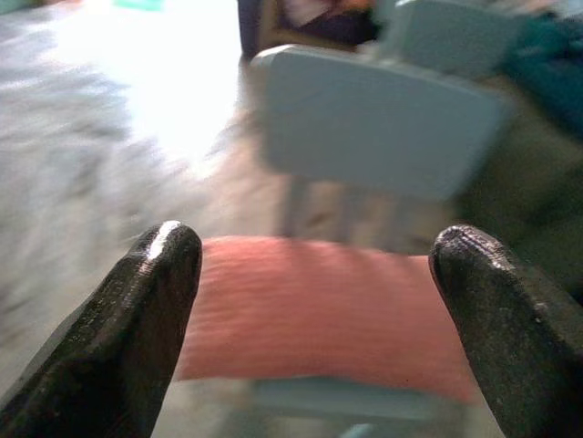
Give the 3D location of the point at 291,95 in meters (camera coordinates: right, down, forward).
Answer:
(-0.006, -0.180, 0.530)

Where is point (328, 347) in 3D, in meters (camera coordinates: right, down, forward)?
(0.046, 0.175, 0.507)

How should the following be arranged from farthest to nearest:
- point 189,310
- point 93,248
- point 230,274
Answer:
point 93,248
point 230,274
point 189,310

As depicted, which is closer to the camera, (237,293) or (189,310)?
(189,310)

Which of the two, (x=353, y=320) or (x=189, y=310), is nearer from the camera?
(x=189, y=310)

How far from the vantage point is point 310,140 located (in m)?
0.566

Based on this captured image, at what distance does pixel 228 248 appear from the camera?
0.607 m

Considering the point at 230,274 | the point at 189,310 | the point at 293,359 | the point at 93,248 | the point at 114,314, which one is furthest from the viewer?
the point at 93,248

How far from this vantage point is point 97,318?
6.2 cm

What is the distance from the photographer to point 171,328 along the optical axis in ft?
0.272

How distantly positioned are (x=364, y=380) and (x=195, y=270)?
481mm

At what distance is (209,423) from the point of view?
0.772m

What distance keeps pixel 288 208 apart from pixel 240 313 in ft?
0.665

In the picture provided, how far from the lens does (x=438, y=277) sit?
0.330 ft

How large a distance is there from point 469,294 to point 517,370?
0.79 inches

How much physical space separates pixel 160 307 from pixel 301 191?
55.3cm

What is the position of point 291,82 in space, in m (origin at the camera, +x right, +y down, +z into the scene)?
(-0.006, -0.195, 0.521)

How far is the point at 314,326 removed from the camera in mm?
518

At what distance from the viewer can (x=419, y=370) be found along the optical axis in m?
0.522

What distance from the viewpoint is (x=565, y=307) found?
0.213ft

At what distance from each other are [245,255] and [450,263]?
51.4 centimetres

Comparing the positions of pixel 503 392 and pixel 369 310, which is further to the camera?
pixel 369 310

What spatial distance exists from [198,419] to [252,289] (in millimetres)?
414
